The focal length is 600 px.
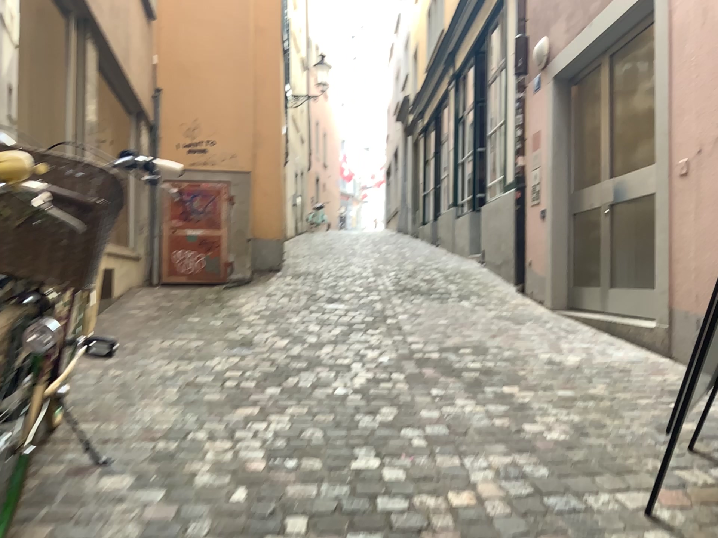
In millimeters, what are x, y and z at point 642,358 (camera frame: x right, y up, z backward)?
(1782, -551, -3701)

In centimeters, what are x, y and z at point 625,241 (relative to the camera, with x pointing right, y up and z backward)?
(200, 21, -441)

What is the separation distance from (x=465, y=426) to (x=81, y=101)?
342 centimetres

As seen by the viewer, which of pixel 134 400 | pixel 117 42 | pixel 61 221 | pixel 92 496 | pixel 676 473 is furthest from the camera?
pixel 117 42

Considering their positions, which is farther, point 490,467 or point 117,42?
point 117,42

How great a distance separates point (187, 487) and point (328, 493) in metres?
0.46

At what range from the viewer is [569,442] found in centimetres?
238

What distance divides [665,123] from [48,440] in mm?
3773

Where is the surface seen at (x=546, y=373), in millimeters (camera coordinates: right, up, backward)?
(1099, -587, -3406)

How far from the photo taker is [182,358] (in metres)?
3.60

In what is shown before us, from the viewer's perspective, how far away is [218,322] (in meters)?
4.73

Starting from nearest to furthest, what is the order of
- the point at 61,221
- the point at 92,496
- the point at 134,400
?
1. the point at 61,221
2. the point at 92,496
3. the point at 134,400

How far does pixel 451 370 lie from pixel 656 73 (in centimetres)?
235

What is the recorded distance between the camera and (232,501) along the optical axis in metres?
1.88

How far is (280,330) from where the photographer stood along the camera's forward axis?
448cm

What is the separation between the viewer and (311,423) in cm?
258

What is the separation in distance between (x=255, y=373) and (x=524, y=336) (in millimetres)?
2082

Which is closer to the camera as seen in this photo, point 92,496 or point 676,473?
point 92,496

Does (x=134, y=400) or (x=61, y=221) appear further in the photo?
(x=134, y=400)

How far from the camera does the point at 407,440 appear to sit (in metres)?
2.42

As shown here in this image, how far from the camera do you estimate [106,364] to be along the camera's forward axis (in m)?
3.40

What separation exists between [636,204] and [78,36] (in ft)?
13.2

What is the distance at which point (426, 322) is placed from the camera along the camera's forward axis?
480 cm
